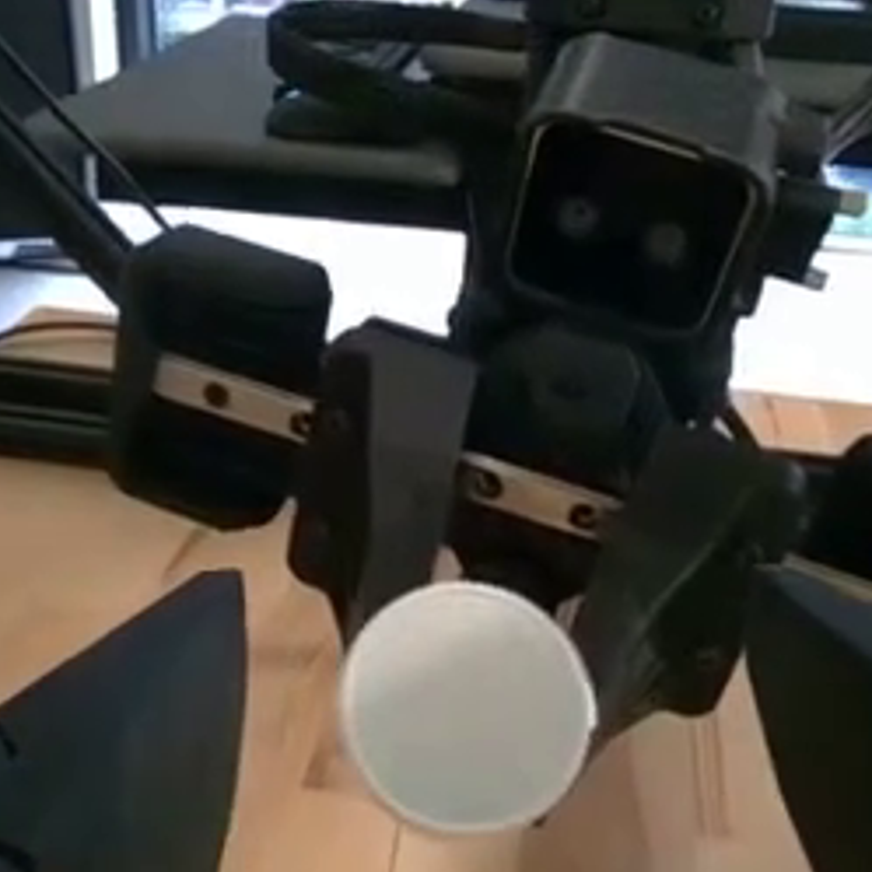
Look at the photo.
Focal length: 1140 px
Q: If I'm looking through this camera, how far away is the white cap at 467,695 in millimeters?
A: 116
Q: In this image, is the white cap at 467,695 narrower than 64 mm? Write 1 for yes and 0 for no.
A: 1
